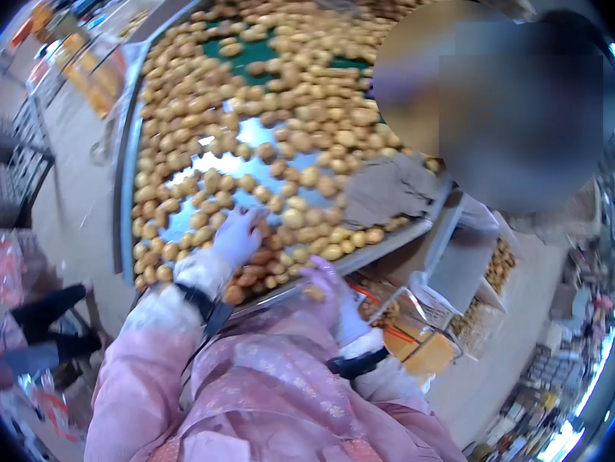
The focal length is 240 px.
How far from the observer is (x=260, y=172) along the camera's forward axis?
1.816ft

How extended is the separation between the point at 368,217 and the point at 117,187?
0.629 m

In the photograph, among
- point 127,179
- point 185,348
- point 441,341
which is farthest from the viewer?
point 441,341

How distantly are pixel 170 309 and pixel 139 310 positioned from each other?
5.1cm

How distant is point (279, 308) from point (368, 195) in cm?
40.0

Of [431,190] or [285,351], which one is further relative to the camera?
[431,190]

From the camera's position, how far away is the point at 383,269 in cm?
98.9

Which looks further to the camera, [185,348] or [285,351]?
[285,351]

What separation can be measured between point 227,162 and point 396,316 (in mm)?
918

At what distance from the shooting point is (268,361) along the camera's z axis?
336 millimetres

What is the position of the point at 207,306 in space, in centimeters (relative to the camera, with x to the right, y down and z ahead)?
(-15.9, 12.1, 33.9)

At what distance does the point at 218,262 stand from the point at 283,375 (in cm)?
21.0

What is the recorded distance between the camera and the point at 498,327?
1090 mm

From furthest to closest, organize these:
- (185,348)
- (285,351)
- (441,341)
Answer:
1. (441,341)
2. (285,351)
3. (185,348)

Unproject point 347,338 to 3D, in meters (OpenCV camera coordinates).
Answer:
(0.072, 0.196, 0.396)

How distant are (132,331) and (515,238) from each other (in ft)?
5.447

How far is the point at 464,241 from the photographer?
100.2 centimetres

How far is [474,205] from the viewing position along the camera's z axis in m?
0.746

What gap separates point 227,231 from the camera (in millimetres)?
444

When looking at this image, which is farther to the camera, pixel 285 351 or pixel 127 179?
pixel 127 179

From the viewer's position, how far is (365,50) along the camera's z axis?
0.547 metres

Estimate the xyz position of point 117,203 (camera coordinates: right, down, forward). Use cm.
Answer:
(-48.1, -6.8, 45.5)

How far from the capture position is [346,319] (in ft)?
1.308
